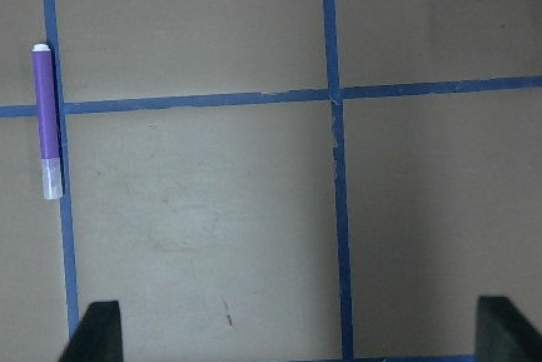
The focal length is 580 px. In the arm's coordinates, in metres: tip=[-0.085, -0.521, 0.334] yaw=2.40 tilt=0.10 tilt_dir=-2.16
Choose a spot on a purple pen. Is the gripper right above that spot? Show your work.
Purple pen: pixel (41, 55)
Where the gripper would land: (274, 161)
Error right in the image ≈ -0.195 m
Error up in the image ≈ 0.096 m
Image right, in the arm's axes = (cos(yaw), sin(yaw)) = (cos(2.40), sin(2.40)) = (-0.737, 0.675)
Image up, in the arm's axes = (-sin(yaw), cos(yaw)) = (-0.675, -0.737)
Move = error right × image right + error up × image up = -0.195 × (-0.737, 0.675) + 0.096 × (-0.675, -0.737) = (0.079, -0.202) m
Target = tip + move = (-0.085, -0.521) + (0.079, -0.202) = (-0.006, -0.723) m
Length of the move = √(0.079² + (-0.202)²) = 0.217 m
Lined up (within 0.02 m)? 0.217 ≥ 0.02, so no
